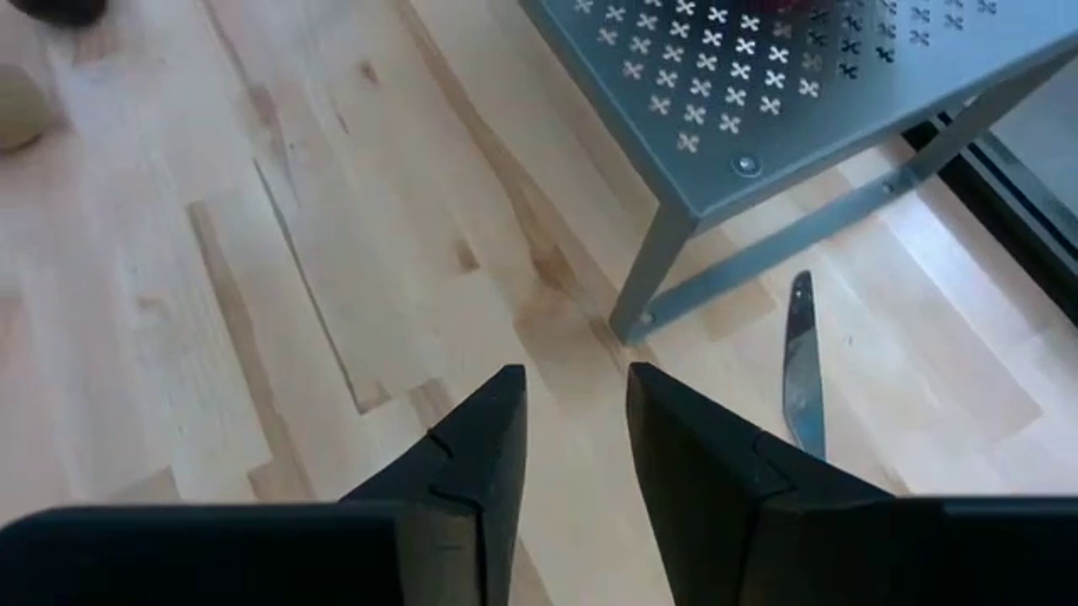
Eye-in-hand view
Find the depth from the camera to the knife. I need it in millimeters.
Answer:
Relative to the camera, the knife sits at a depth of 281 mm.
